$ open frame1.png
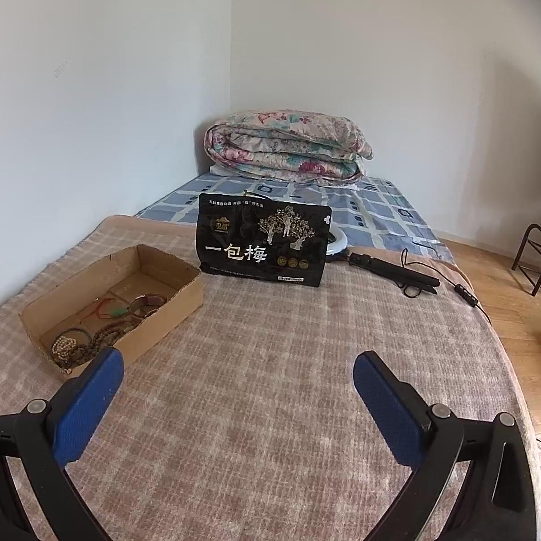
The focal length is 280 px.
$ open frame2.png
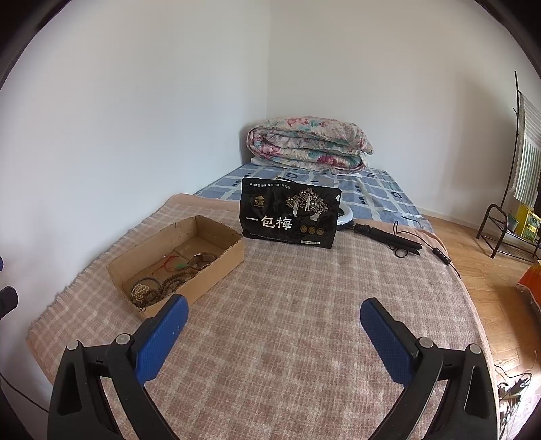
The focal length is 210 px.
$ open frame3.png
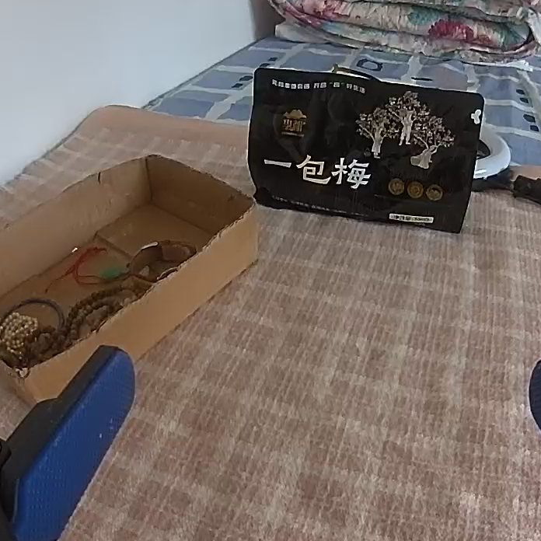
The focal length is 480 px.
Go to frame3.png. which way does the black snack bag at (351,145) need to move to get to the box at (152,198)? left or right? Left
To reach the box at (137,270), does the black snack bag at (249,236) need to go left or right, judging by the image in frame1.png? Left
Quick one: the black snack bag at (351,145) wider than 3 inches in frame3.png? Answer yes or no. Yes
